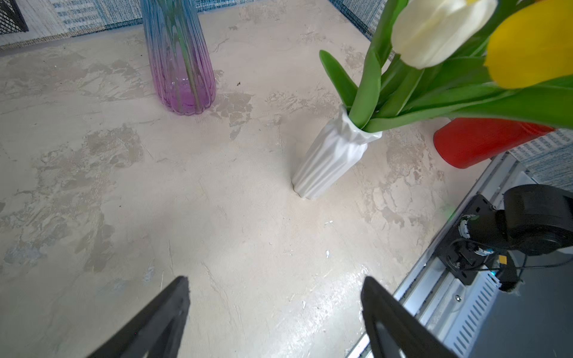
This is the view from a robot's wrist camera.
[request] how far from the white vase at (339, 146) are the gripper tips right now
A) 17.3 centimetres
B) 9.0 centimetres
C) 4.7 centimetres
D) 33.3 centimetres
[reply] A) 17.3 centimetres
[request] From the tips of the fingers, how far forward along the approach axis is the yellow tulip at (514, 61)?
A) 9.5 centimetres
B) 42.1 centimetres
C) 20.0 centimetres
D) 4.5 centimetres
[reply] D) 4.5 centimetres
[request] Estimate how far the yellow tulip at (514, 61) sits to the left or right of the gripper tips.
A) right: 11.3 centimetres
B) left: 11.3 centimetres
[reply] A) right: 11.3 centimetres
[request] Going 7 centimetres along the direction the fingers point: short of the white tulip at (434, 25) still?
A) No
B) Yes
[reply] A) No
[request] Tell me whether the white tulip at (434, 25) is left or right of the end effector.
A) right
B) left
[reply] A) right
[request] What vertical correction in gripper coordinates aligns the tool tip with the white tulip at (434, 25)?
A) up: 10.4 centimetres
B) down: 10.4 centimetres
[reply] A) up: 10.4 centimetres
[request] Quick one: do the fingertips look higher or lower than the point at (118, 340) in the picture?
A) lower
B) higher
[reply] B) higher
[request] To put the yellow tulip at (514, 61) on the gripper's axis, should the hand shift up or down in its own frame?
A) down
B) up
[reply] B) up
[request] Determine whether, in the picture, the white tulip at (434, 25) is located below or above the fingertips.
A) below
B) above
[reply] B) above
